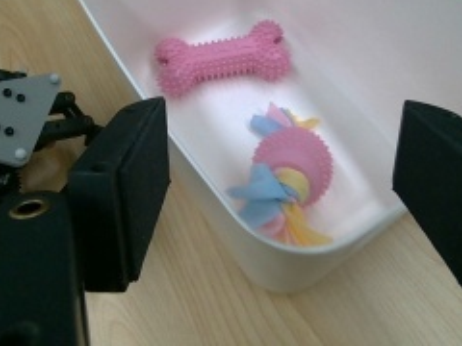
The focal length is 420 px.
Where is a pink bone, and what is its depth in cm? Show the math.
Location: (220, 56)
Edge pixels: (155, 72), (285, 47)
Apparent span = sqrt((285 - 155)**2 + (72 - 47)**2) = 132 px
Actual span ~ 11.2 cm
Distance = focal length * actual span / apparent span = 420 * 11.2 / 132 = 35.6 cm
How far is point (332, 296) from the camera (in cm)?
28.5
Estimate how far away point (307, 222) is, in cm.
30.4
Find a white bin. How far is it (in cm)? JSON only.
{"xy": [457, 8], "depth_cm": 23.7}
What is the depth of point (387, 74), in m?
0.314
